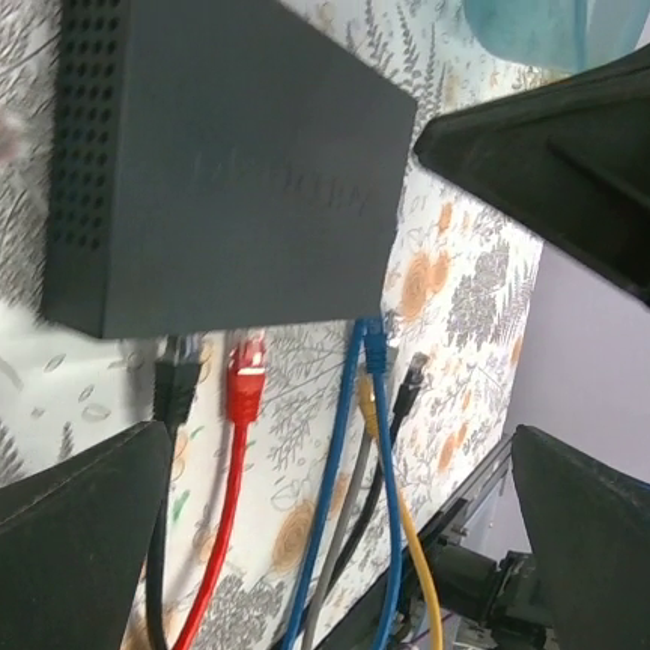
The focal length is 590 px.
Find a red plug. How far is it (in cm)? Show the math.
Position in the image: (246, 364)
Edge pixels: (227, 379), (263, 381)
Span in the image = sqrt((263 - 227)**2 + (381 - 379)**2) = 36 px
Real span ~ 1.4 cm
Distance from the camera = focal length * real span / span in the image = 590 * 1.4 / 36 = 22.9 cm
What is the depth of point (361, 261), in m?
0.25
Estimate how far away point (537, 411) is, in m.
0.78
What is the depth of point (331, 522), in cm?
35.7
